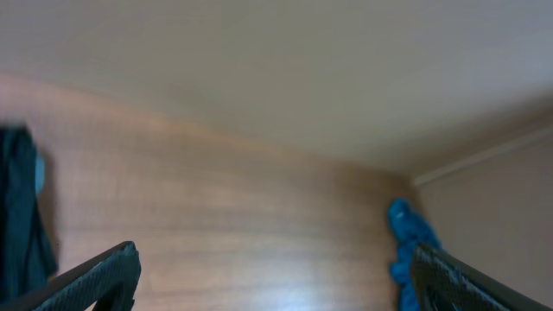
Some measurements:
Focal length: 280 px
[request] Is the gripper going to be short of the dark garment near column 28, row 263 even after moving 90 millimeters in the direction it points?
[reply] Yes.
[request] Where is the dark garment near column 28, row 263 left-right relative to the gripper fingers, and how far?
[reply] Left 28.4 centimeters.
